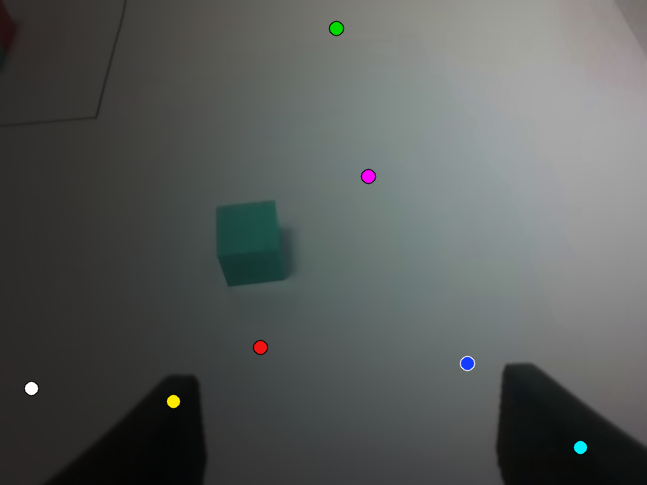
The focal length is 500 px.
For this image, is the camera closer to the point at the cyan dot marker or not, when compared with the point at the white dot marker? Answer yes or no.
yes

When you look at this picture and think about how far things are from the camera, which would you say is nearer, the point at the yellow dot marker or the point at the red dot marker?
the point at the yellow dot marker

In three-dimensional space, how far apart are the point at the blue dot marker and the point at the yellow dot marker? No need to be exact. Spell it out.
ten inches

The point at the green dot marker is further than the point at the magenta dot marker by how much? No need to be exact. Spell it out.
four inches

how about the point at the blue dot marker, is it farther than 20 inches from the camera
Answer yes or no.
no

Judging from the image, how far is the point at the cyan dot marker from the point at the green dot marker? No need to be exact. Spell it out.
nineteen inches

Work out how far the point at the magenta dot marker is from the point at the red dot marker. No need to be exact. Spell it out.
six inches

